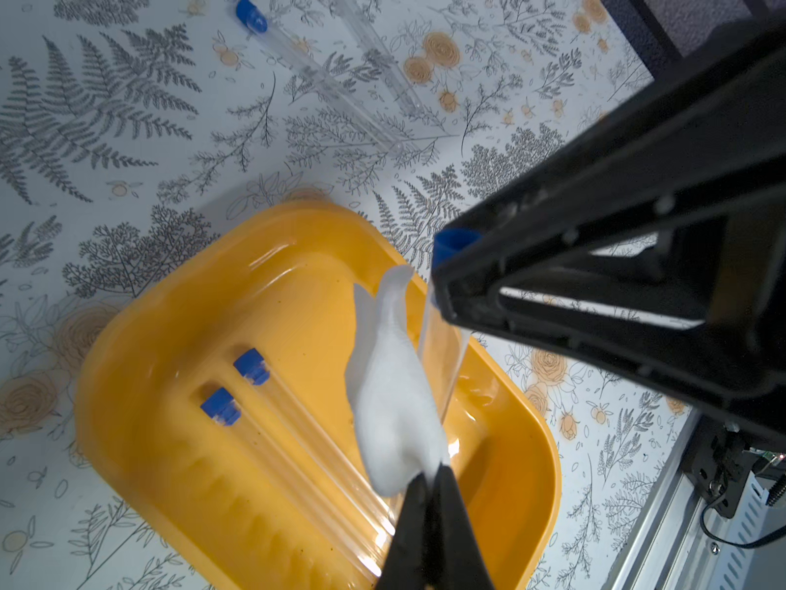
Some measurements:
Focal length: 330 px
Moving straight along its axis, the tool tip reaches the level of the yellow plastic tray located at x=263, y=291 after 14.0 cm.
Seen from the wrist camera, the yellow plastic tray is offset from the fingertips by 11.2 cm to the left.
